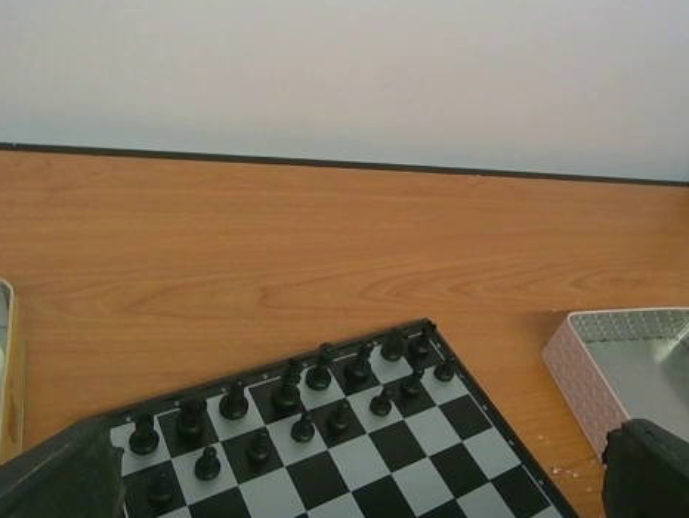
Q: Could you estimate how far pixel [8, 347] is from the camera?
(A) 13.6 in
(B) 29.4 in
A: (A)
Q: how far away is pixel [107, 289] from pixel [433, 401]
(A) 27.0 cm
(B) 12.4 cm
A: (A)
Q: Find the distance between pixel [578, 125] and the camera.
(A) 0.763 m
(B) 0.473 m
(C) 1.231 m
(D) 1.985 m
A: (A)
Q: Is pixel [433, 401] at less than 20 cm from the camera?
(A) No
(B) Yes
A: (A)
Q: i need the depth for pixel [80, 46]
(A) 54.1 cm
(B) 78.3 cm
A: (A)
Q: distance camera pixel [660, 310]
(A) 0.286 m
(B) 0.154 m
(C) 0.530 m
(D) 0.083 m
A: (C)
